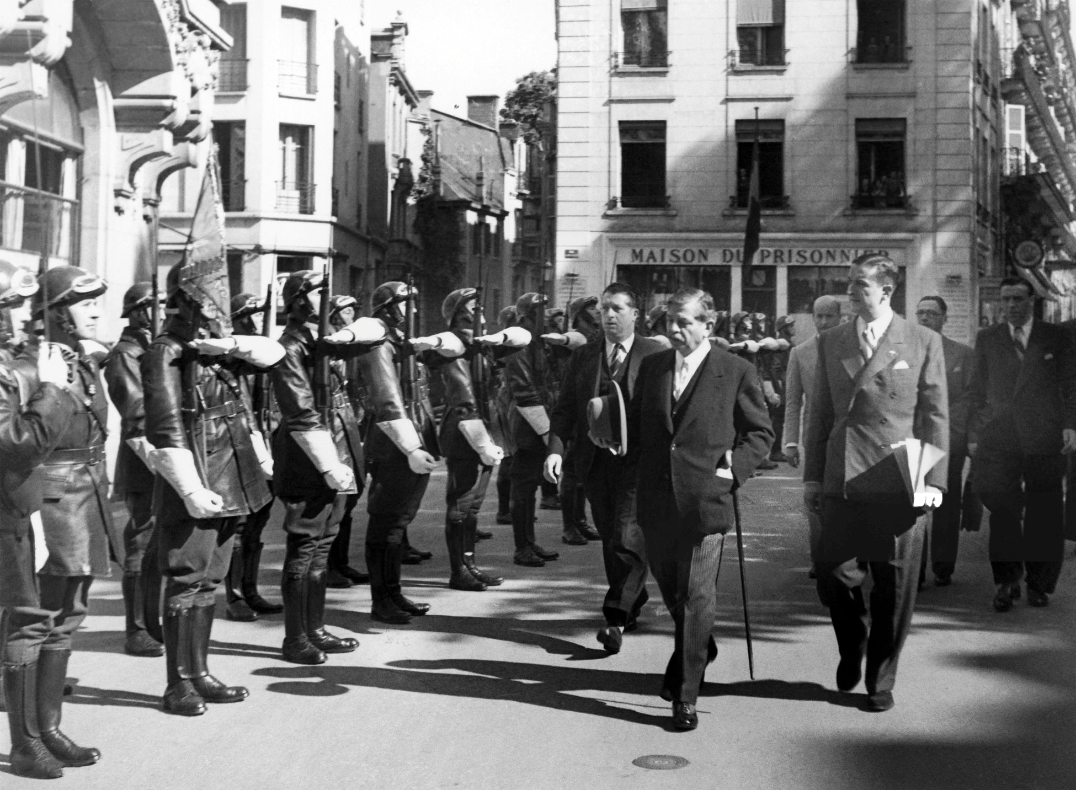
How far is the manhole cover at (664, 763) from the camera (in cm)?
564.1
